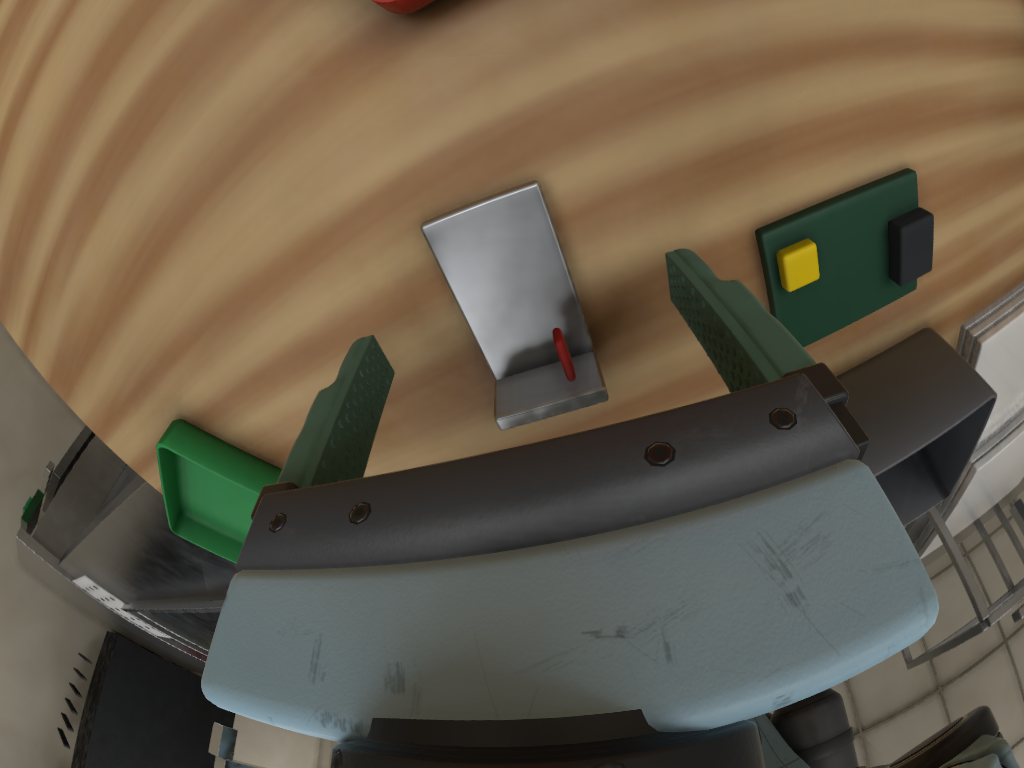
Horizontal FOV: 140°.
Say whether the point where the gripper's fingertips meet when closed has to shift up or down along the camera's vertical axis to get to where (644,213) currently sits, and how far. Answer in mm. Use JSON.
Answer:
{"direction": "up", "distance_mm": 44}

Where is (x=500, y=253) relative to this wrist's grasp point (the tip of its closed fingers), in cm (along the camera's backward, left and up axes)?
(-1.0, 0.8, 2.6)

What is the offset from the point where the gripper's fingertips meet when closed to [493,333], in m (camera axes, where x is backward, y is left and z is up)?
(-0.034, 0.011, -0.003)

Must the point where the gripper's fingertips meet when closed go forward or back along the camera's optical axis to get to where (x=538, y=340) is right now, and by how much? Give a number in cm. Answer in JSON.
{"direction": "forward", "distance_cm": 3.7}

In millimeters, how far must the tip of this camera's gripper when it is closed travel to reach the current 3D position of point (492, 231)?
36

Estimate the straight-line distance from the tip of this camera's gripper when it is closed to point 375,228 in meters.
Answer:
0.071

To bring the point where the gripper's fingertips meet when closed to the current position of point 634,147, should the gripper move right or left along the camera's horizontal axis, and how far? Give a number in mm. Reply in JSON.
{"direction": "right", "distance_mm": 44}

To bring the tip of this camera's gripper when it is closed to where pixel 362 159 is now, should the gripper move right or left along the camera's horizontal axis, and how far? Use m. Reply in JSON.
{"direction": "left", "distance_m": 0.061}

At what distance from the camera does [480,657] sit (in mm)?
42

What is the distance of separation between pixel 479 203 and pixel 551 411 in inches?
3.52

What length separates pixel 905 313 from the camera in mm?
180

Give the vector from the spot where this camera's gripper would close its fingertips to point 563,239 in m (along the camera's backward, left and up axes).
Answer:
(-0.013, -0.018, 0.034)

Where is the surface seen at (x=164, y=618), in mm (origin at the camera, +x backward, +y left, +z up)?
(-723, 934, -630)

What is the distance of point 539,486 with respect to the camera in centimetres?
6.1

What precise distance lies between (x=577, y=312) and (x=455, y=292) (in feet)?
0.174

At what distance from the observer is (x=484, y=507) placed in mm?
61

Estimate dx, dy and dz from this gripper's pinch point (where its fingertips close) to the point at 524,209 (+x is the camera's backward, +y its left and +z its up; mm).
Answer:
(1, -2, 41)

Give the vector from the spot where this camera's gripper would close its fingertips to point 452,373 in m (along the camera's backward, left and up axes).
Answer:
(-0.055, 0.032, -0.020)

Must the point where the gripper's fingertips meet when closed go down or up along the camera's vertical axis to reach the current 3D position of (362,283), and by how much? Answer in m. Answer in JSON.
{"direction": "up", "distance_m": 0.019}

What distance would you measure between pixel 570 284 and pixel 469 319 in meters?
0.046
